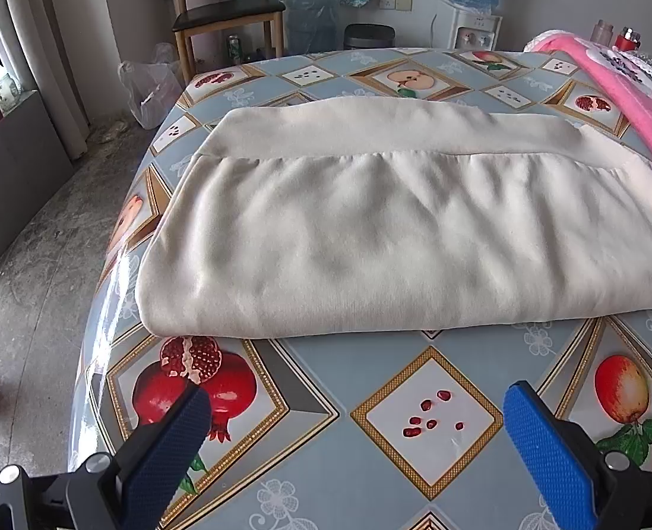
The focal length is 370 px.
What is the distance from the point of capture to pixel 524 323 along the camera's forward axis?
0.226 m

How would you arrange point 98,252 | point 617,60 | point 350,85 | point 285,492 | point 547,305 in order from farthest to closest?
1. point 98,252
2. point 617,60
3. point 350,85
4. point 547,305
5. point 285,492

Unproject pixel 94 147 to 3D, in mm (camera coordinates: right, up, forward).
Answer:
(-997, 510, 1281)

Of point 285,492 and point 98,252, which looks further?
point 98,252

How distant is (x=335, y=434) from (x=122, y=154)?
1.408 m

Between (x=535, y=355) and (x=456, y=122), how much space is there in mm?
223

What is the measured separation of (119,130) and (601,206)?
1.675m

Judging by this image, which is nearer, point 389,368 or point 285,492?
point 285,492

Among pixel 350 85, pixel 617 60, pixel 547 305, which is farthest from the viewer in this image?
pixel 617 60

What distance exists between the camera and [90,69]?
47.41 inches

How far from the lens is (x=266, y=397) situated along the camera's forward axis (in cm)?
20.4

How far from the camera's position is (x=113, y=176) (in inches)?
45.02

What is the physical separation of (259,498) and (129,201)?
0.319m

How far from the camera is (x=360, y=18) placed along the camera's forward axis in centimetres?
159.4

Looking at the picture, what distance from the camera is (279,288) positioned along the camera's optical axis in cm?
22.0

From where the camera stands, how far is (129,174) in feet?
3.737

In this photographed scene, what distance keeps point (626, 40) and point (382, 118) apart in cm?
110.2

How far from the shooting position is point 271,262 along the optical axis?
0.235 metres

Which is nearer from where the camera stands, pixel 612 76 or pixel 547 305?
pixel 547 305

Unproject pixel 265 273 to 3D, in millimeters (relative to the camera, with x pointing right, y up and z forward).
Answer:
(-38, -5, 228)

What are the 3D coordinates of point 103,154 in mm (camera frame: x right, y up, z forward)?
(-915, 459, 1242)

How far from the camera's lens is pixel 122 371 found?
0.215m

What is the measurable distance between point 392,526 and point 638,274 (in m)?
0.249
